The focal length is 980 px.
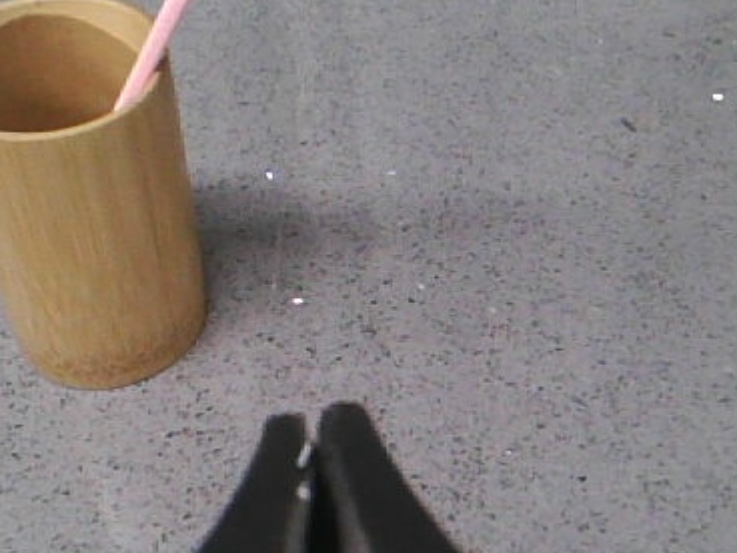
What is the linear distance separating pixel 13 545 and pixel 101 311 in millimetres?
84

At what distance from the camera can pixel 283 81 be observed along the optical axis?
0.519 metres

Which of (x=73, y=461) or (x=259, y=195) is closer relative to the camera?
(x=73, y=461)

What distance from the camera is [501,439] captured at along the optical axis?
0.373 metres

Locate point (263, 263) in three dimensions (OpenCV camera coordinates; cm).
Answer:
(-4.6, -0.6, 42.8)

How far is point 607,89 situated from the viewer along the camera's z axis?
51.8cm

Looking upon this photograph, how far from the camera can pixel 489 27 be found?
55.6 centimetres

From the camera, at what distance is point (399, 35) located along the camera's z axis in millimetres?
549

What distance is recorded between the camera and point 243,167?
0.471 m

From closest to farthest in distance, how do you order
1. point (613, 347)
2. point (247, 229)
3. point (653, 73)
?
point (613, 347) < point (247, 229) < point (653, 73)

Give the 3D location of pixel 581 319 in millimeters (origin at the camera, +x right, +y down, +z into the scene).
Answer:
(87, 17, 413)

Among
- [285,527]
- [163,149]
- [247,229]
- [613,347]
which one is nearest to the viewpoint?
[285,527]

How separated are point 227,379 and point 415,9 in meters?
0.279

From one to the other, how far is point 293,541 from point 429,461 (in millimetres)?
285

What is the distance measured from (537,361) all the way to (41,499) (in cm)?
19.4

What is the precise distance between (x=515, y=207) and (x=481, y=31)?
0.143m

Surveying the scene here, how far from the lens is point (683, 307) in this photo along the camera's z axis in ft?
1.374

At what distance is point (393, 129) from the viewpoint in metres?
0.494

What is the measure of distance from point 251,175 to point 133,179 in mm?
161

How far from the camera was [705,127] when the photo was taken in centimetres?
49.9

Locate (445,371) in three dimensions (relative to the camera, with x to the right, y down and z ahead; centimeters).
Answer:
(3.0, 3.7, 39.3)

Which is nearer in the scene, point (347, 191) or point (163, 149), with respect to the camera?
point (163, 149)
